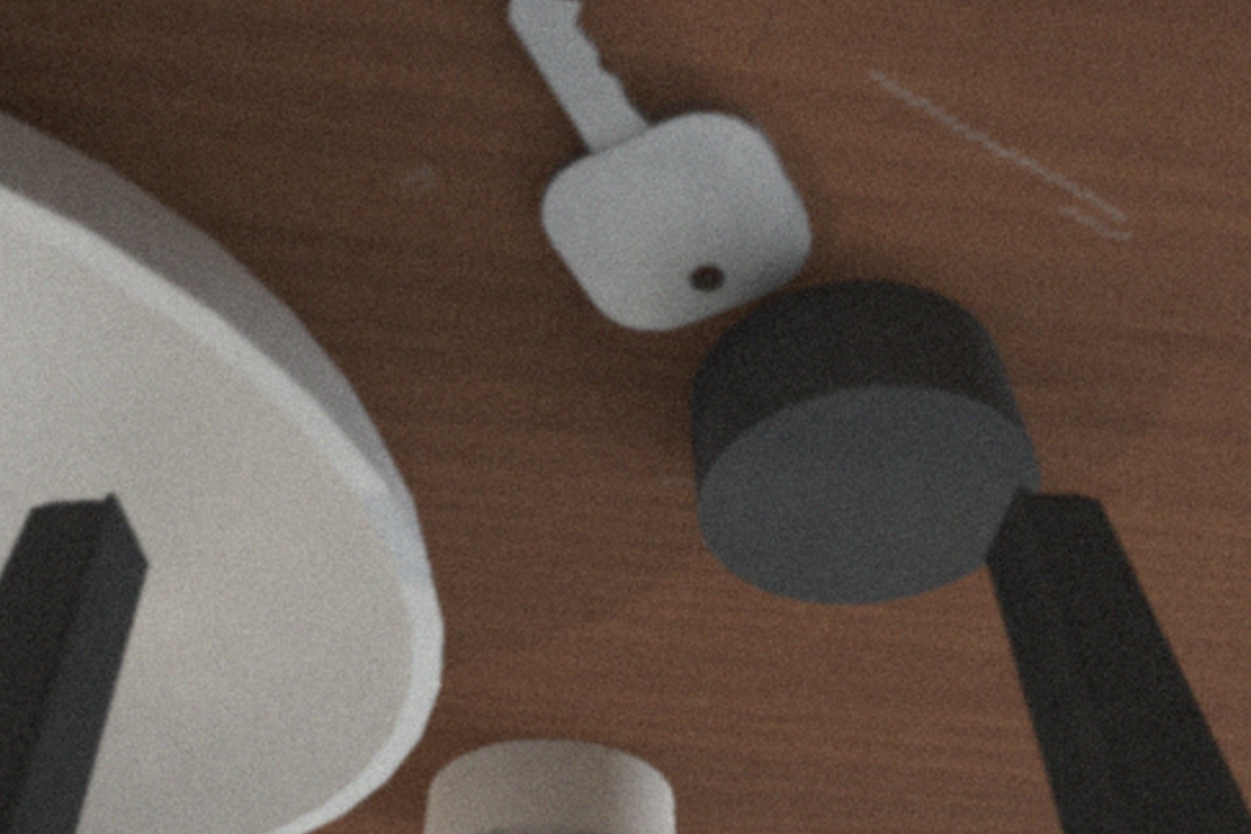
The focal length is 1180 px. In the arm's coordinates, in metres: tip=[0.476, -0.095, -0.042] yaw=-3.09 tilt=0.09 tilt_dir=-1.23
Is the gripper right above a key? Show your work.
Key: at (657, 184)
Going straight down, the gripper lands at: (575, 283)
Gap right in the picture ≈ 0.009 m
Gap up in the picture ≈ 0.016 m
Picture right, in the arm's axes = (cos(yaw), sin(yaw)) = (cos(-3.09), sin(-3.09)) = (-0.999, -0.052)
Picture up, in the arm's axes = (-sin(yaw), cos(yaw)) = (0.052, -0.999)
Move = gap right × picture right + gap up × picture up = 0.009 × (-0.999, -0.052) + 0.016 × (0.052, -0.999) = (-0.008, -0.016) m
New position = tip + move = (0.476, -0.095) + (-0.008, -0.016) = (0.468, -0.111) m
Distance to move = √((-0.008)² + (-0.016)²) = 0.018 m
Lined up (within 0.02 m)? 0.018 < 0.02, so yes
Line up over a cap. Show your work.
Cap: at (855, 444)
Going straight down, the gripper lands at: (575, 283)
Gap right in the picture ≈ 0.030 m
Gap up in the picture ≈ -0.008 m
Picture right, in the arm's axes = (cos(yaw), sin(yaw)) = (cos(-3.09), sin(-3.09)) = (-0.999, -0.052)
Picture up, in the arm's axes = (-sin(yaw), cos(yaw)) = (0.052, -0.999)
Move = gap right × picture right + gap up × picture up = 0.030 × (-0.999, -0.052) + (-0.008) × (0.052, -0.999) = (-0.030, 0.006) m
New position = tip + move = (0.476, -0.095) + (-0.030, 0.006) = (0.446, -0.089) m
Distance to move = √((-0.030)² + 0.006²) = 0.031 m
Lined up before moving (within 0.02 m)? 0.031 ≥ 0.02, so no
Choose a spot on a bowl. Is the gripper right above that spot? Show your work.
Bowl: at (24, 402)
Going straight down, the gripper lands at: (575, 283)
Gap right in the picture ≈ -0.066 m
Gap up in the picture ≈ -0.017 m
Picture right, in the arm's axes = (cos(yaw), sin(yaw)) = (cos(-3.09), sin(-3.09)) = (-0.999, -0.052)
Picture up, in the arm's axes = (-sin(yaw), cos(yaw)) = (0.052, -0.999)
Move = gap right × picture right + gap up × picture up = -0.066 × (-0.999, -0.052) + (-0.017) × (0.052, -0.999) = (0.065, 0.020) m
New position = tip + move = (0.476, -0.095) + (0.065, 0.020) = (0.541, -0.075) m
Distance to move = √(0.065² + 0.020²) = 0.068 m
Lined up (within 0.02 m)? 0.068 ≥ 0.02, so no
